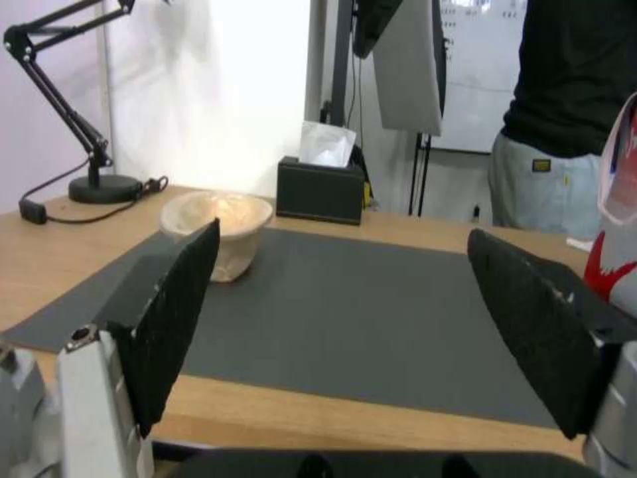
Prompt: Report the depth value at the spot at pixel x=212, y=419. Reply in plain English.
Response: Roughly 27.2 centimetres.

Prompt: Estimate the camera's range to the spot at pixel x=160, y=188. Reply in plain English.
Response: Looks like 82.4 centimetres.

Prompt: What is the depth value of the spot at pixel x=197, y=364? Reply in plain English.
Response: 32.1 centimetres.

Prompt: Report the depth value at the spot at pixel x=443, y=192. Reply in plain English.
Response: Approximately 276.7 centimetres.

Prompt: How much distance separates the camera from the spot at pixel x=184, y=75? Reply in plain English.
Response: I'd estimate 84.3 centimetres.

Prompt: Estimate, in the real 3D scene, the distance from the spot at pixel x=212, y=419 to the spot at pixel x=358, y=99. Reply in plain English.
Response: Looks like 268.7 centimetres.

